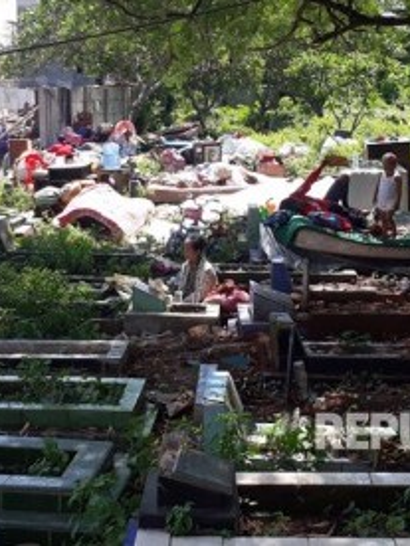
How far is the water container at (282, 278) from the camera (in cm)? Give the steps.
Opposite edges: (281, 258), (281, 292)
Real size: about 34.2 cm
Size in pixels = 292 - 258 = 34 px
Focal length: about 1060 px
Depth = focal length * real size / size in pixels = 1060 * 34.2 / 34 = 1066.2 cm
